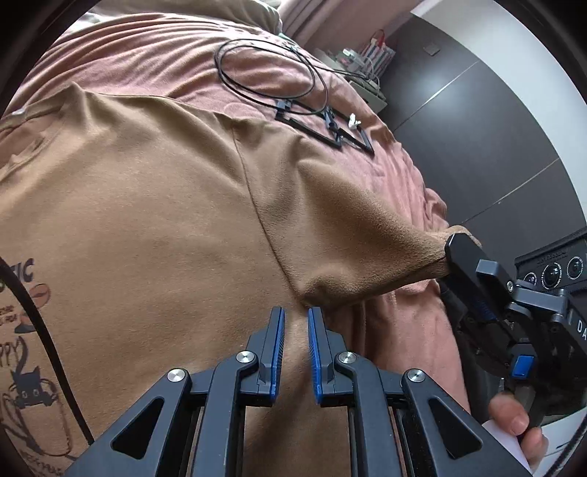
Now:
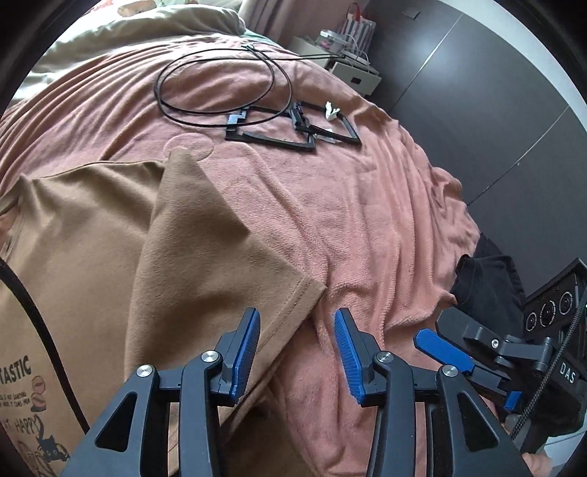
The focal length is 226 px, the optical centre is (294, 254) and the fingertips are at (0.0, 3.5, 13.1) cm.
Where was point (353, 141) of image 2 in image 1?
[369, 150]
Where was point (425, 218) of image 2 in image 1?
[419, 221]
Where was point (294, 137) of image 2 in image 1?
[326, 133]
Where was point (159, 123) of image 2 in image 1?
[218, 87]
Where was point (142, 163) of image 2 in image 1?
[212, 112]
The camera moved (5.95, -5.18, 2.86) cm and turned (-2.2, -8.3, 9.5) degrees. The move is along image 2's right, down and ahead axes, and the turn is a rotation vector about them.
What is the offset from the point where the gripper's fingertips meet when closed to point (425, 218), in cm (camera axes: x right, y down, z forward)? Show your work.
Same point in image 1: (419, 221)
Lens distortion: too large to triangulate
Depth ≈ 25.2 cm
Right of the camera ≈ 16.7 cm
Down from the camera ≈ -4.6 cm
Offset = (right, down, depth) - fingertips = (16.7, -4.6, 25.2) - (0.0, 3.5, 13.1) = (16.7, -8.1, 12.1) cm
Would closing now pinch that exact spot? no
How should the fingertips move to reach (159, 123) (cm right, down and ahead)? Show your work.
Same point in image 1: (218, 87)
Lens distortion: too large to triangulate
Depth ≈ 20.0 cm
Right of the camera ≈ -16.1 cm
Down from the camera ≈ -15.7 cm
Offset = (right, down, depth) - fingertips = (-16.1, -15.7, 20.0) - (0.0, 3.5, 13.1) = (-16.1, -19.2, 6.9) cm
Would closing now pinch that exact spot? no
